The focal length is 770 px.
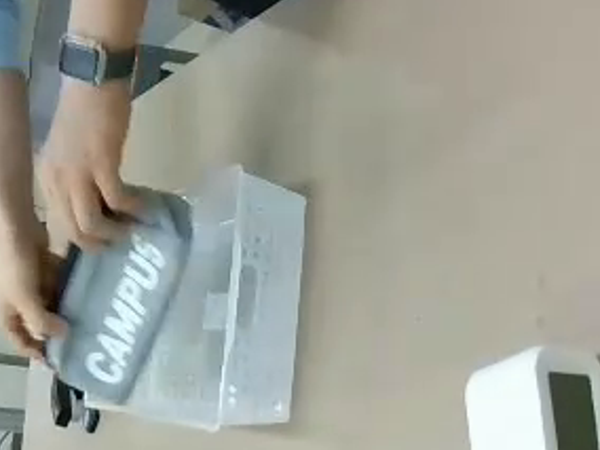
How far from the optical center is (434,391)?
499 mm

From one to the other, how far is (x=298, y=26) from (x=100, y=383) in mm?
381

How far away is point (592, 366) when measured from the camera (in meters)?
0.39

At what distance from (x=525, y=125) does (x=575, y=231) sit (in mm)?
83

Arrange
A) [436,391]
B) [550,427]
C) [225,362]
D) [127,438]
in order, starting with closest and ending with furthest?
[550,427]
[436,391]
[225,362]
[127,438]

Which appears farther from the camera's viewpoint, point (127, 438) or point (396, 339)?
point (127, 438)

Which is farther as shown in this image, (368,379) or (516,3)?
(368,379)

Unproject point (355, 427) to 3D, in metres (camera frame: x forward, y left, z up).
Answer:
(0.552, -0.044, -0.149)

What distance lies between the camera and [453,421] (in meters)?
0.48

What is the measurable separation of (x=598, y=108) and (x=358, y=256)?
22.6cm

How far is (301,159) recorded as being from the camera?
67.5cm

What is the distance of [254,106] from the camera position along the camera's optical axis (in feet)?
2.49

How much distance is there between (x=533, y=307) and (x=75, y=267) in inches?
15.20

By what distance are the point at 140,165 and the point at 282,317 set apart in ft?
1.39

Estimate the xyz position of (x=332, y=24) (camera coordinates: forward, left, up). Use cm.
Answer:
(67.6, -3.3, 18.1)

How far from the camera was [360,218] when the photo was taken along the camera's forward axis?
0.60 m

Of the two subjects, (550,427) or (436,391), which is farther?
(436,391)

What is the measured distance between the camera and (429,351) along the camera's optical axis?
510 millimetres

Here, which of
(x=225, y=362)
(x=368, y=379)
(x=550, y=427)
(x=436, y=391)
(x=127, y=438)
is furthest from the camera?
(x=127, y=438)

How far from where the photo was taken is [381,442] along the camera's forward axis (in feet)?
1.74

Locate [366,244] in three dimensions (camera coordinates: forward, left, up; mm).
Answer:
(587, -52, -14)

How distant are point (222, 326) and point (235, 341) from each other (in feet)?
0.11

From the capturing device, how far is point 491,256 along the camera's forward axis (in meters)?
0.48
